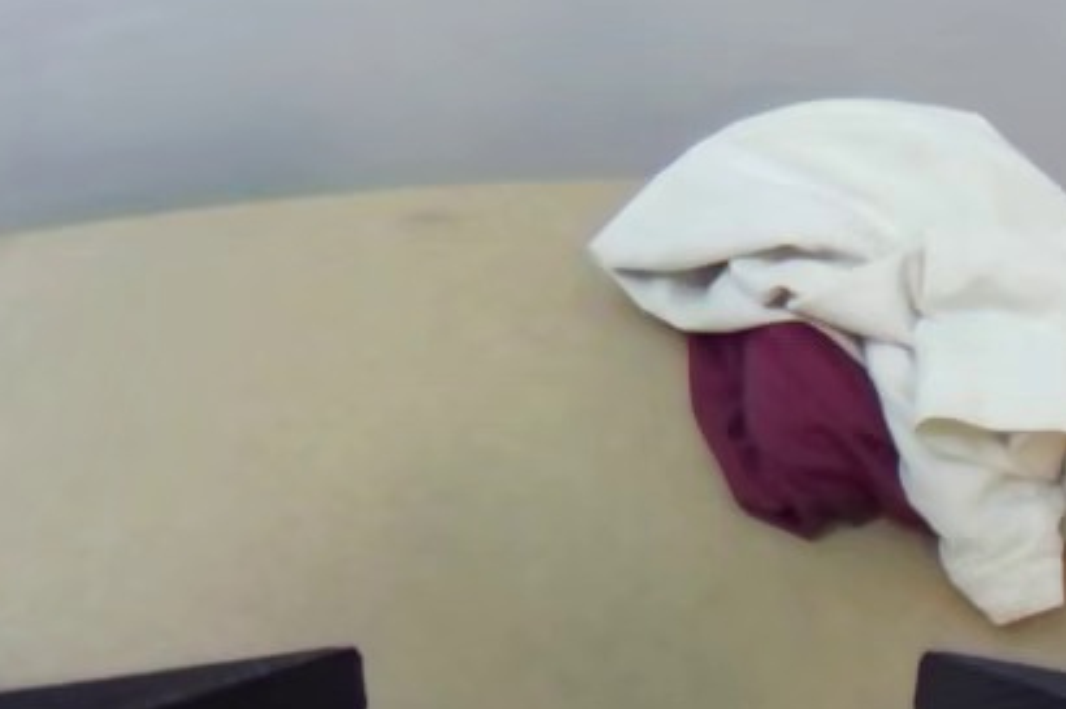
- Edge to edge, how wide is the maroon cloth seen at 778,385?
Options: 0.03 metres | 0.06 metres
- 0.06 metres
